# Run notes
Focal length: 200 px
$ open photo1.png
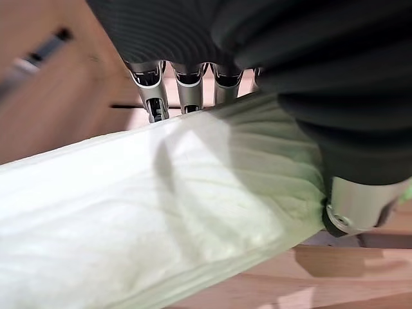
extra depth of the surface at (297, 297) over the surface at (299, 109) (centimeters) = 7.3
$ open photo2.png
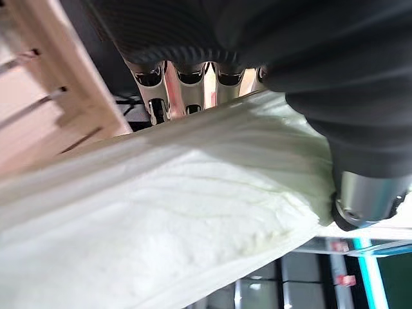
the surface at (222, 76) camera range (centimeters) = 13.1
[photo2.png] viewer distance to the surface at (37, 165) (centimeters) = 8.0
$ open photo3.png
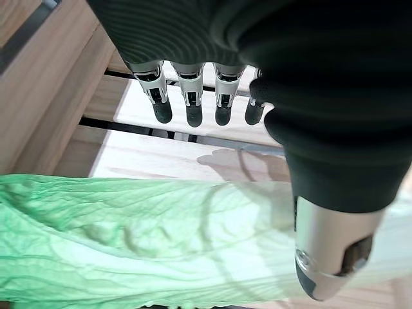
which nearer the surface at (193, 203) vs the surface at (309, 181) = surface at (309, 181)
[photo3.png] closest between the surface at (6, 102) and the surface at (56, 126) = surface at (6, 102)
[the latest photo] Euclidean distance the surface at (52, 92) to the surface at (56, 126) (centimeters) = 3.3
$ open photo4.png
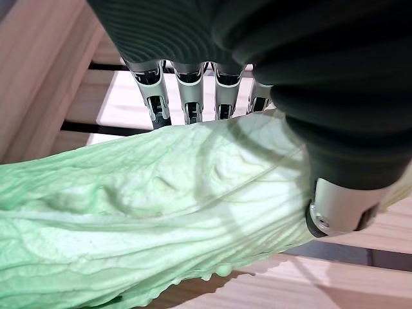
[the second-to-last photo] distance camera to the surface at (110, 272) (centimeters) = 14.8
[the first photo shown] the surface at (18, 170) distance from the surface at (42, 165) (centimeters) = 1.1
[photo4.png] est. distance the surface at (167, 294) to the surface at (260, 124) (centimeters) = 13.1
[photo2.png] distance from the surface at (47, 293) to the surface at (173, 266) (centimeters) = 4.6
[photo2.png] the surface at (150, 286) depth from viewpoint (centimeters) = 8.3
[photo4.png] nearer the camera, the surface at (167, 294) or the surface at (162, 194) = surface at (162, 194)
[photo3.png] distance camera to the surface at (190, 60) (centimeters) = 8.1
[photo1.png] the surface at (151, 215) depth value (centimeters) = 8.0
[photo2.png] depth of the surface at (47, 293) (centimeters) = 7.4
